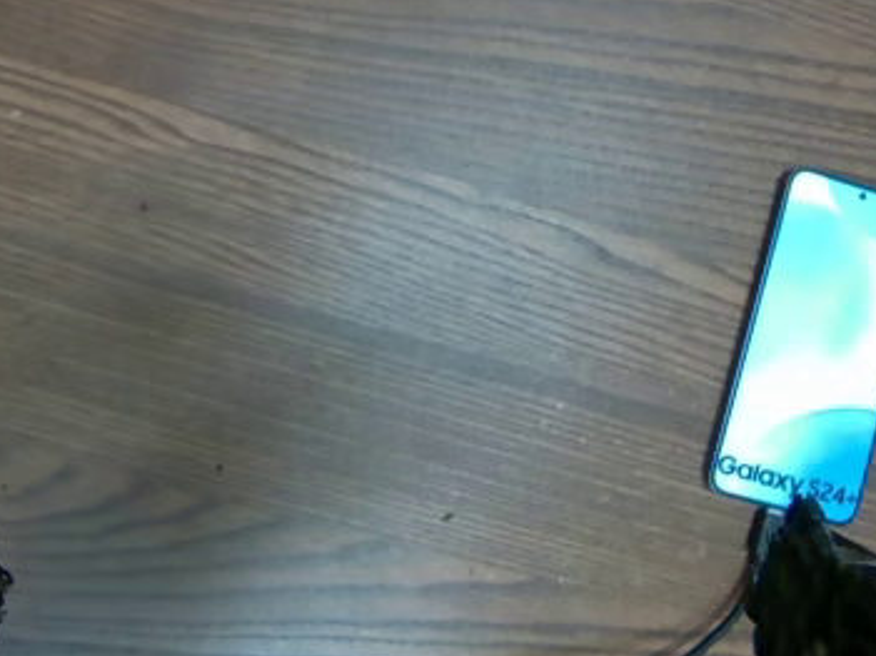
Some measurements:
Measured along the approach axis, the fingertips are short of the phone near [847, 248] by 27.7 centimeters.
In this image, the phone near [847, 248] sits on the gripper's right.
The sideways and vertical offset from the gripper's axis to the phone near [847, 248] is 21.5 centimeters to the right and 8.4 centimeters down.
